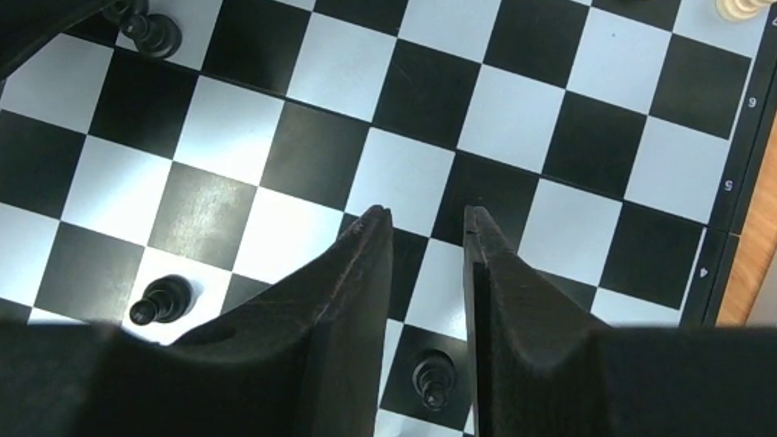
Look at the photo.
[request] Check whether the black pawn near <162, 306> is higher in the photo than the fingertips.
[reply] no
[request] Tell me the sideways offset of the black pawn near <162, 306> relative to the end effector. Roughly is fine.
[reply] left 92 mm
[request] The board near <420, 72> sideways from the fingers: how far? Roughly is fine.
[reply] left 5 mm
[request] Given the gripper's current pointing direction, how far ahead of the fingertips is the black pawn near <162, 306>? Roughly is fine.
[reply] about 11 mm
